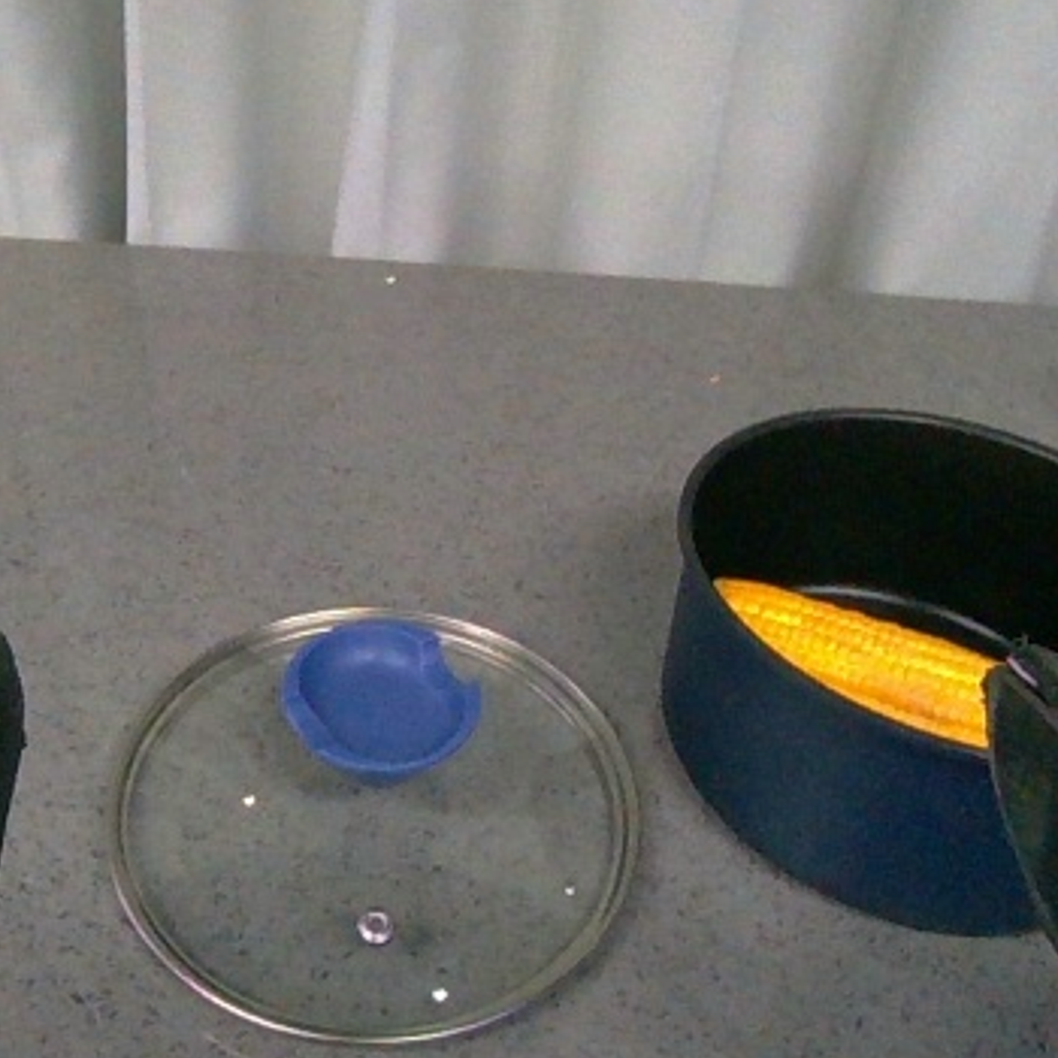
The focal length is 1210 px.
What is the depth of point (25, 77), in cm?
68.7
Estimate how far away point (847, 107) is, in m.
0.678
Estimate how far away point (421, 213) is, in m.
0.725
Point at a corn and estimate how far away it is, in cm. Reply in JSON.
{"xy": [917, 681], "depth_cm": 38.1}
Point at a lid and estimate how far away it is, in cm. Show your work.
Position in the image: (334, 902)
Edge pixels: (116, 826), (636, 826)
Apparent span = 636 - 116 = 520 px
True span ≈ 16.4 cm
Depth = focal length * true span / apparent span = 1210 * 16.4 / 520 = 38.2 cm
